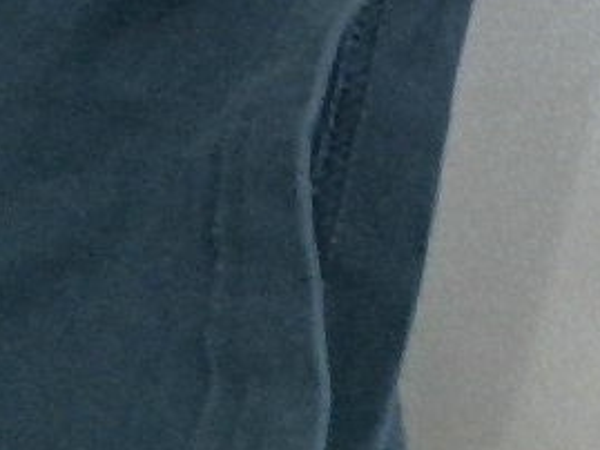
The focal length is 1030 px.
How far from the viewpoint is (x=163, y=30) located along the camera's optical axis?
0.567 feet

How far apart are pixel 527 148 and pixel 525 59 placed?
16 mm

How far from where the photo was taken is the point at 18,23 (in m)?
0.173

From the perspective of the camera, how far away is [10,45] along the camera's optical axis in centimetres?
17.3

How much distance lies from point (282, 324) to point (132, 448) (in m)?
0.031

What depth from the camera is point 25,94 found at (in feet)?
0.569

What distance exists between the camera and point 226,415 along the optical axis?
0.171m

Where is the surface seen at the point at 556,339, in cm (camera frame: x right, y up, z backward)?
(4.4, -2.0, -17.7)

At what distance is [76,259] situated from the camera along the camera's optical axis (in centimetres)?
17.4

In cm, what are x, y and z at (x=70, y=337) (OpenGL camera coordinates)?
(-3.6, -1.8, -17.4)

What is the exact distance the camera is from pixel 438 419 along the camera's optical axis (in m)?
0.179

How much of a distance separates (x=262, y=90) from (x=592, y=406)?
0.078 m

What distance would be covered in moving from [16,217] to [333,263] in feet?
0.168

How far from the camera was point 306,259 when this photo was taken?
168mm

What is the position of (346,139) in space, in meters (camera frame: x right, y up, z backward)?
(0.008, 0.014, -0.171)

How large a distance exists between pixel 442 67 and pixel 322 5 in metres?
0.023

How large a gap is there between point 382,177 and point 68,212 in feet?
0.167

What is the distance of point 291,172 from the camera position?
166 mm
